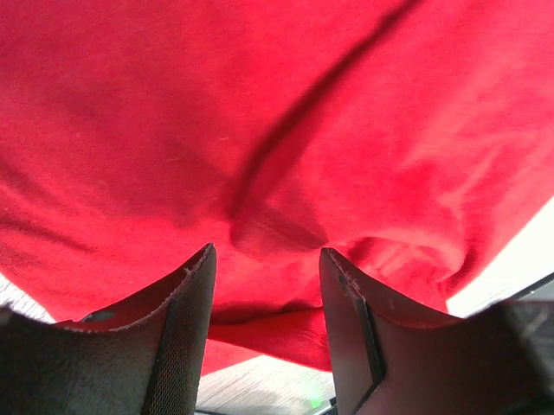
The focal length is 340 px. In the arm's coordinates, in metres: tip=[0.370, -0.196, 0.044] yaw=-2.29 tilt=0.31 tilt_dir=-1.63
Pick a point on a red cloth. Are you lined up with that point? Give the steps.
Red cloth: pixel (260, 111)
Spot straight below the gripper: (262, 227)
Offset right in the picture ≈ 0.002 m
Offset up in the picture ≈ 0.056 m
Picture right, in the arm's axes = (cos(yaw), sin(yaw)) = (cos(-2.29), sin(-2.29)) = (-0.659, -0.752)
Picture up, in the arm's axes = (-sin(yaw), cos(yaw)) = (0.752, -0.659)
Move = offset right · picture right + offset up · picture up = 0.002 · (-0.659, -0.752) + 0.056 · (0.752, -0.659) = (0.041, -0.038) m
New position = tip + move = (0.370, -0.196) + (0.041, -0.038) = (0.411, -0.234) m
Distance to move = √(0.041² + (-0.038)²) = 0.056 m
Lined up (within 0.02 m)? 0.056 ≥ 0.02, so no
